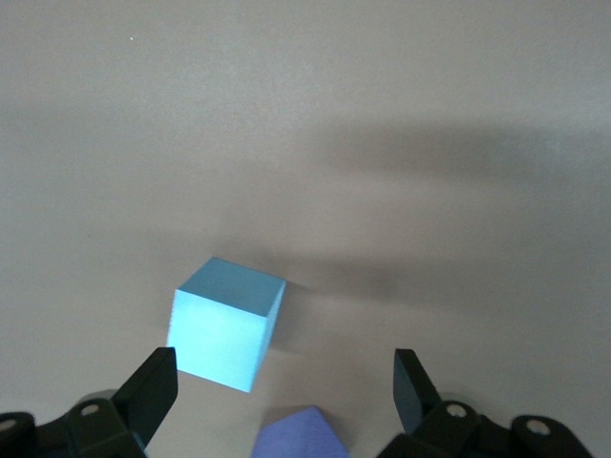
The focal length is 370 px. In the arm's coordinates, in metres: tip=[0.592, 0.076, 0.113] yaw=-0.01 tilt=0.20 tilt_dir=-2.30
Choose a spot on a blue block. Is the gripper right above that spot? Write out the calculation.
Blue block: pixel (225, 307)
Going straight down, the gripper lands at: (315, 278)
Error right in the image ~ -0.047 m
Error up in the image ~ 0.004 m
Image right, in the arm's axes = (cos(yaw), sin(yaw)) = (cos(-0.01), sin(-0.01)) = (1.000, -0.010)
Image up, in the arm's axes = (-sin(yaw), cos(yaw)) = (0.010, 1.000)
Move = error right * image right + error up * image up = -0.047 * (1.000, -0.010) + 0.004 * (0.010, 1.000) = (-0.047, 0.004) m
Target = tip + move = (0.592, 0.076) + (-0.047, 0.004) = (0.545, 0.080) m
Distance to move = sqrt((-0.047)**2 + 0.004**2) = 0.047 m
Lined up (within 0.02 m)? 0.047 >= 0.02, so no
